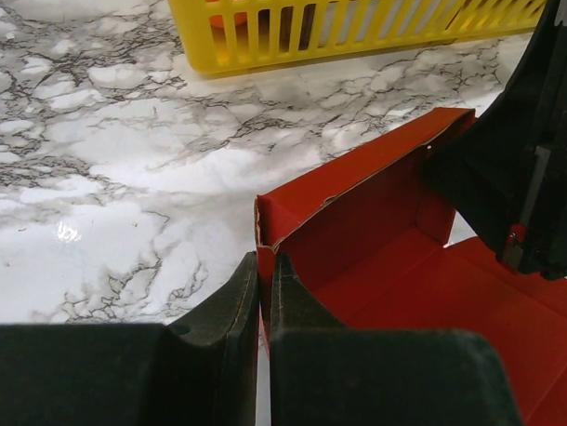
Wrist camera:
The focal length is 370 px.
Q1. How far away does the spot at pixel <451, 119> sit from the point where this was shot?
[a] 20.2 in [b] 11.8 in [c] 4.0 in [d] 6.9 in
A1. d

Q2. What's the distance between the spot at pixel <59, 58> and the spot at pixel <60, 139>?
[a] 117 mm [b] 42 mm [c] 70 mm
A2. c

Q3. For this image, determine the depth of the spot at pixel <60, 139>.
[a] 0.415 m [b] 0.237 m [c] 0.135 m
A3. b

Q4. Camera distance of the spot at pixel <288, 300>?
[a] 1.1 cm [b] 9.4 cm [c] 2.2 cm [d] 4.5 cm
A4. b

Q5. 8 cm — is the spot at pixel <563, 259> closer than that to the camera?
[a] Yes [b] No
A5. b

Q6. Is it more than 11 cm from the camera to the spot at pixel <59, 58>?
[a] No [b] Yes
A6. b

